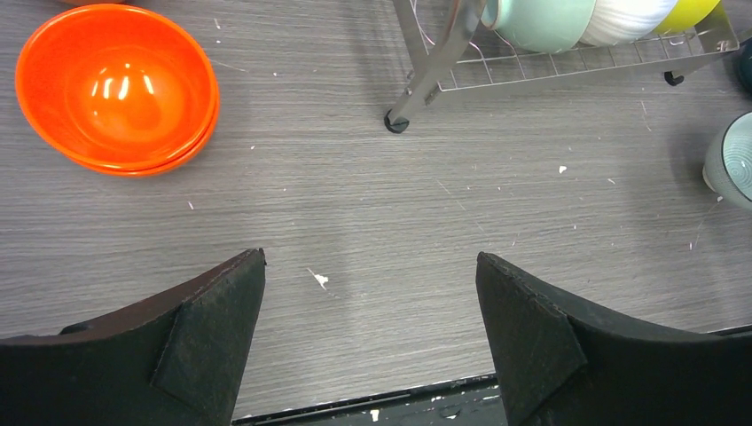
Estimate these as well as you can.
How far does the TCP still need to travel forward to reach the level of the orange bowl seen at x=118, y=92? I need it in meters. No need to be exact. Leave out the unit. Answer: 0.15
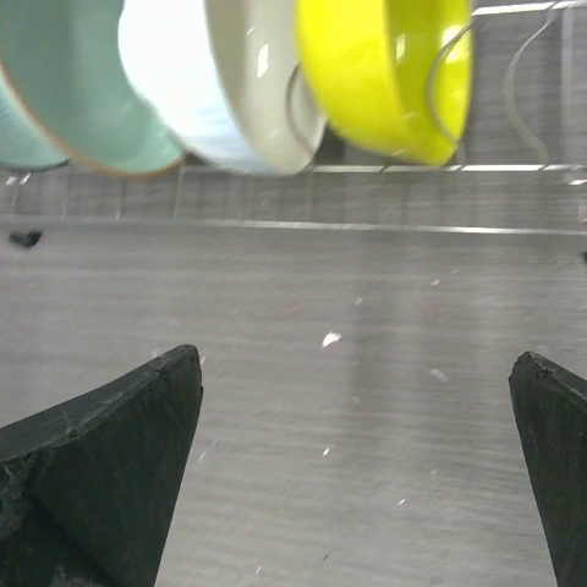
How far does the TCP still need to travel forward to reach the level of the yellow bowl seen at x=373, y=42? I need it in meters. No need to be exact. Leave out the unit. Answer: 0.10
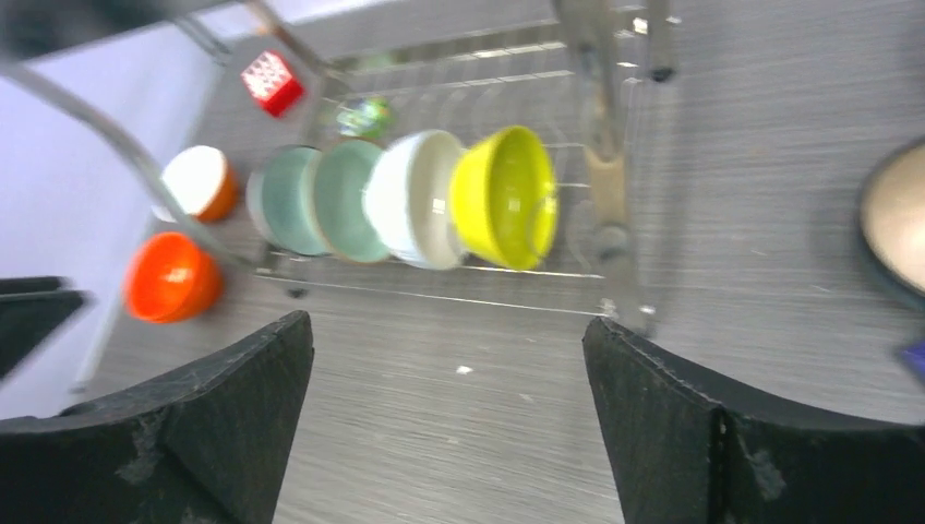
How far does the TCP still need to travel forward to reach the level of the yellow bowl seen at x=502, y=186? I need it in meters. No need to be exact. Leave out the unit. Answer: 0.20
